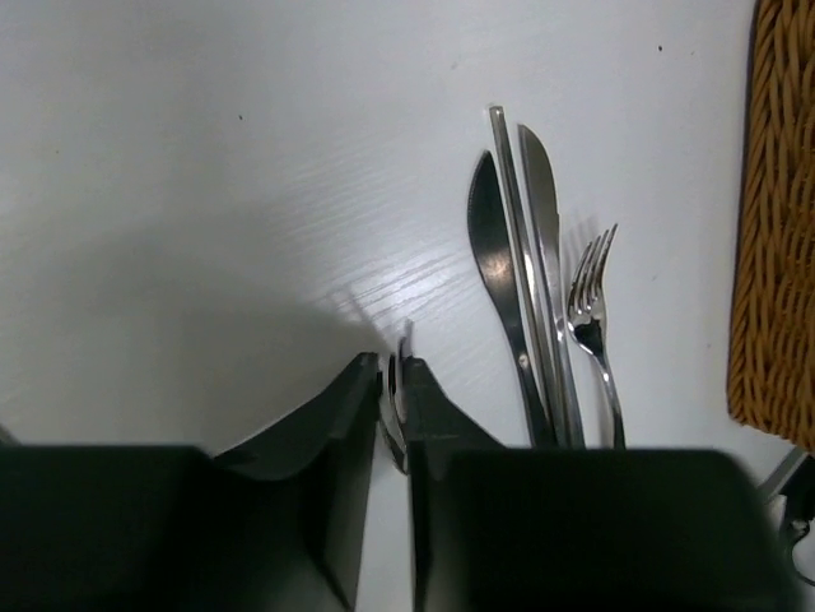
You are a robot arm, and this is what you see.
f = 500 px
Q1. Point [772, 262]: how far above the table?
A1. It's 1.9 cm up.

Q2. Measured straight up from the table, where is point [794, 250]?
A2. It's 2.9 cm up.

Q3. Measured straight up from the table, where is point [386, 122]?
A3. It's 0.0 cm up.

